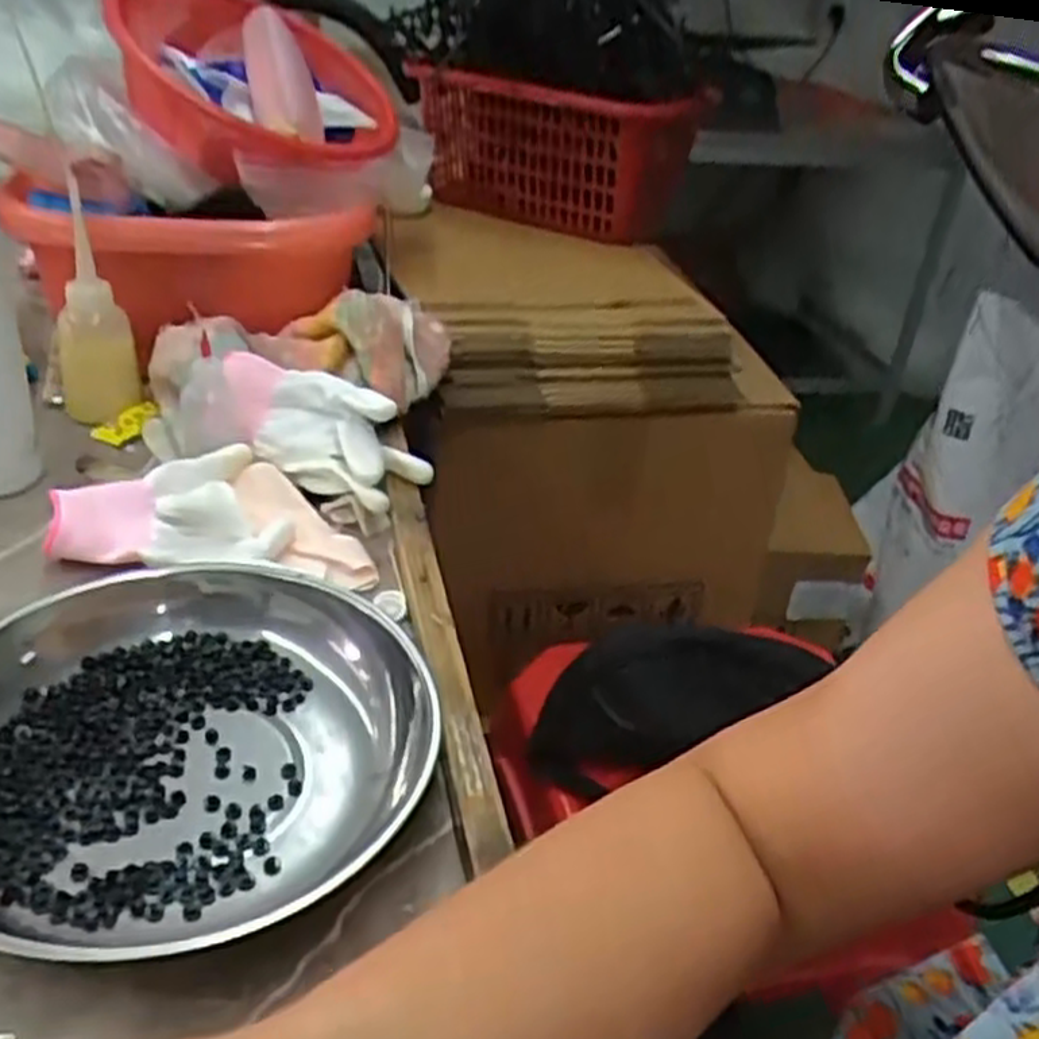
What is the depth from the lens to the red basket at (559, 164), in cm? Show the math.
Edge pixels: (407, 69), (712, 99)
Real span across the line of sight ~ 30.4 cm
Span in the image = sqrt((712 - 407)**2 + (99 - 69)**2) = 306 px
Focal length ~ 1000 px
Depth = focal length * real span / span in the image = 1000 * 30.4 / 306 = 99.3 cm
